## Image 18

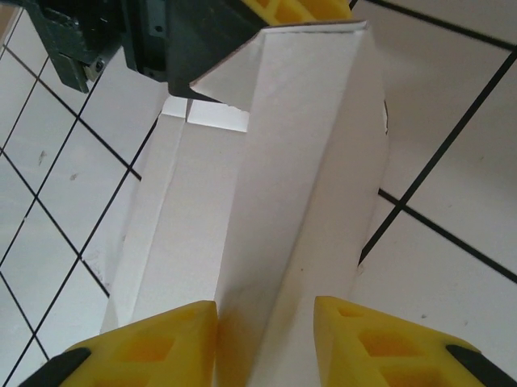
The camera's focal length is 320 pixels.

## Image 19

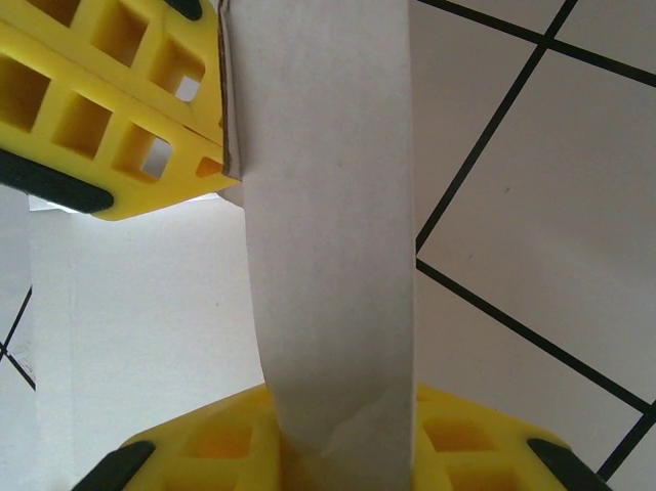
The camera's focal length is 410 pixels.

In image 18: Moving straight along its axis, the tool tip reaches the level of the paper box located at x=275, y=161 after 0.011 m.
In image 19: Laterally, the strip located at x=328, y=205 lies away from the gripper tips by 0.002 m to the left.
